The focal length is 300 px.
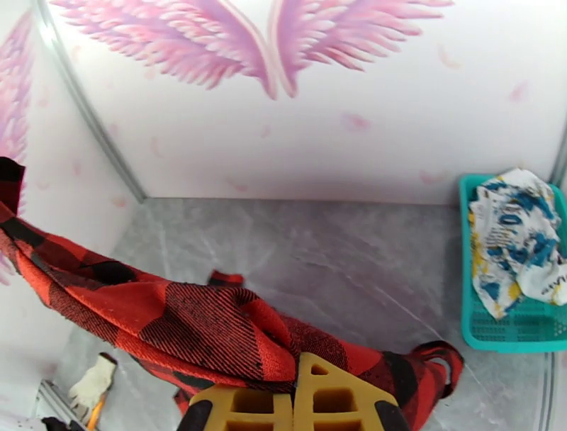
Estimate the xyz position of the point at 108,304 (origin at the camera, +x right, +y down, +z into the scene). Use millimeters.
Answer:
(-52, 25, 70)

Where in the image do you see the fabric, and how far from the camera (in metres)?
[205, 325], 0.072 metres

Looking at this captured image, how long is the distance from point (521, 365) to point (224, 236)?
27.73 inches

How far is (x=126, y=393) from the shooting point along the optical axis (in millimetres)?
471

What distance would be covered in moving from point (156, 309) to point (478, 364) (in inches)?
19.94

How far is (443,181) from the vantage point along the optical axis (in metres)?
0.574

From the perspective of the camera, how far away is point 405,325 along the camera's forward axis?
46.3 cm

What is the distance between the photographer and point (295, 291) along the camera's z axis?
566 millimetres

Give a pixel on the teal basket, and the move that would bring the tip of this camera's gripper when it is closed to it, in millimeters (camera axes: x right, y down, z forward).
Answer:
(496, 329), offset (356, 147, 306)

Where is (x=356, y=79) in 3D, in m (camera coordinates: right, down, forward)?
(0.115, -0.240, 0.475)

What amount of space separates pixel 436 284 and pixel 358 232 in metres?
0.203

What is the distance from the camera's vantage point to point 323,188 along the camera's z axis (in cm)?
69.6

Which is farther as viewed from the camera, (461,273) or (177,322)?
(461,273)

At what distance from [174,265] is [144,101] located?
41.6 cm

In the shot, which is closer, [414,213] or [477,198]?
[477,198]

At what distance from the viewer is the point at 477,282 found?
0.449m

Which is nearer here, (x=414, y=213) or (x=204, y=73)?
(x=204, y=73)

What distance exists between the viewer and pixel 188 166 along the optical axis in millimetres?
773

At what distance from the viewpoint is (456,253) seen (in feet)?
1.718
